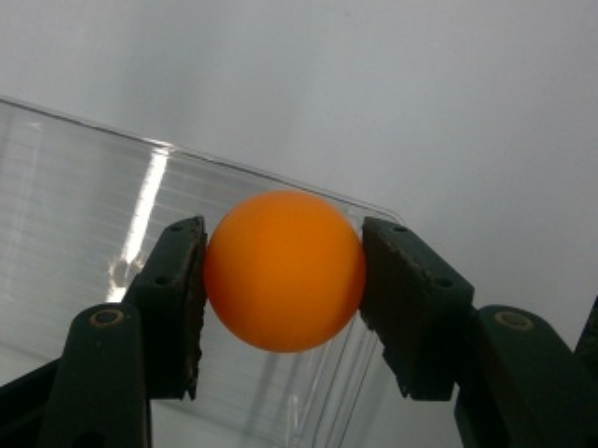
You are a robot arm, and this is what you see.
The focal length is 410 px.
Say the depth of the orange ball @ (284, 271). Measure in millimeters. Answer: 78 mm
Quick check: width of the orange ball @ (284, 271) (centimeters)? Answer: 3 cm
